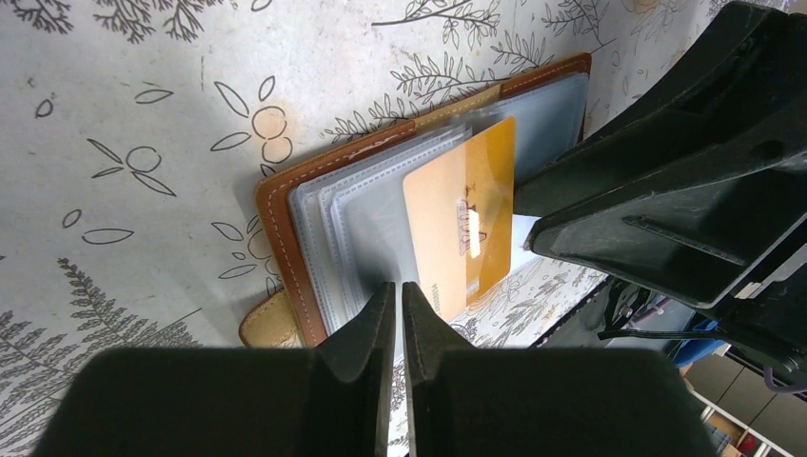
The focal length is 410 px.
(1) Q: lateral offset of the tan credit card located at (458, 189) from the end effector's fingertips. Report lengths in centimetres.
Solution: right by 2.1cm
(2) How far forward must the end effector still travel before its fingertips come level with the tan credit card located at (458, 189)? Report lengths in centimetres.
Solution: 2.7cm
